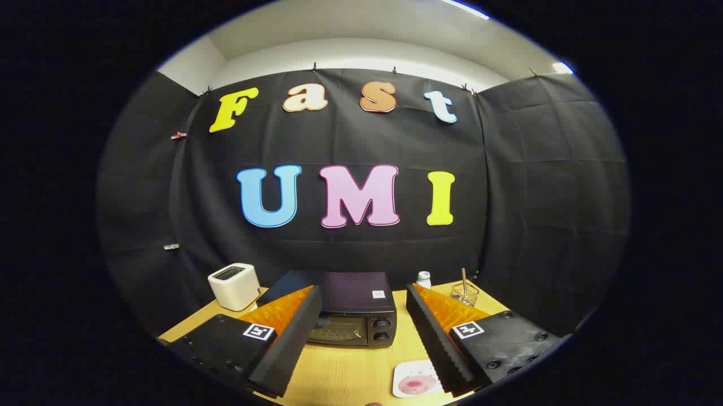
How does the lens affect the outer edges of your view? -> Dark, rounded fisheye border
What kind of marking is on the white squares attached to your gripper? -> Black-and-white fiducial-style patterns
Tell me the distance from the viewpoint to the small white bottle seen at (423, 279). -> That's 512mm.
the wooden stick seen at (465, 290) vs the black toaster oven seen at (357, 316), which is further away -> The wooden stick is the farther one.
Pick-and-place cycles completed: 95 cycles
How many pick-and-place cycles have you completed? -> 95 cycles
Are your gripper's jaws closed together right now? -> No, the jaws are spread apart.
